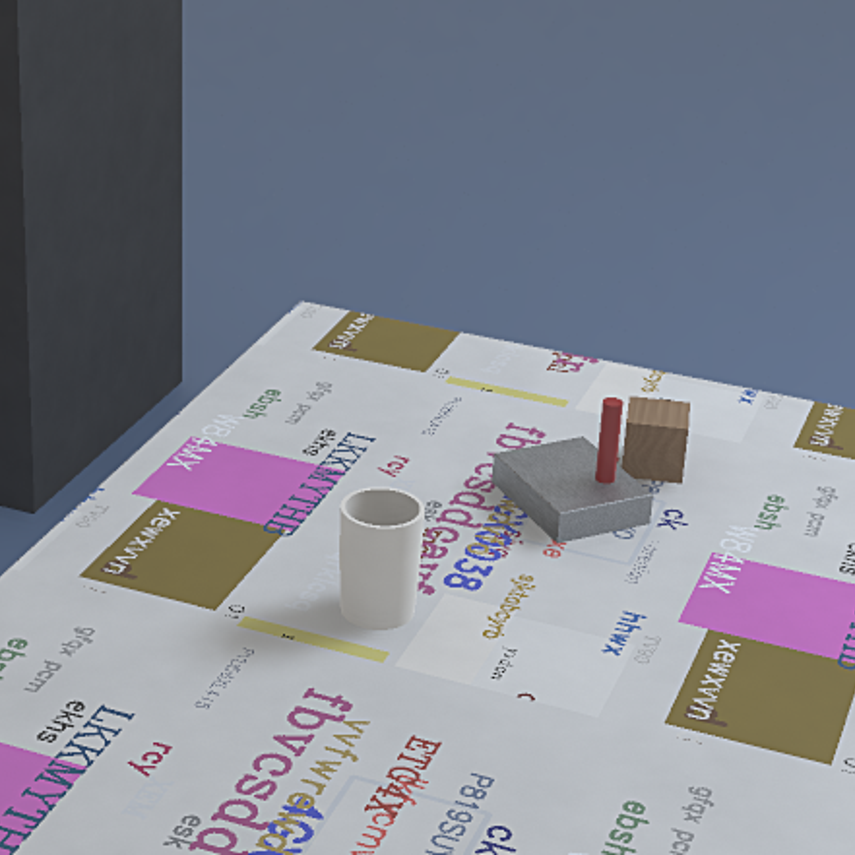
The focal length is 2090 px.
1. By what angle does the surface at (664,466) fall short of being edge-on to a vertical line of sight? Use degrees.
0
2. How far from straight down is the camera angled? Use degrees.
63
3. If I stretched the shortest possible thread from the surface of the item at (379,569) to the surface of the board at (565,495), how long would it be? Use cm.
10.7
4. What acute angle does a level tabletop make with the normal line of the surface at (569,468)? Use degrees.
90
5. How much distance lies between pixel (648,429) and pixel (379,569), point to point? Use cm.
23.9
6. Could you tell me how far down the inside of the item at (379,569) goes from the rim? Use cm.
6.0
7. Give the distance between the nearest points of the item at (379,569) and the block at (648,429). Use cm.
19.4
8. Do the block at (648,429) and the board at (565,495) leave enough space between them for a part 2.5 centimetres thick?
No
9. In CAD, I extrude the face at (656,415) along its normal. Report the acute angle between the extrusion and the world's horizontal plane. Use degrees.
89
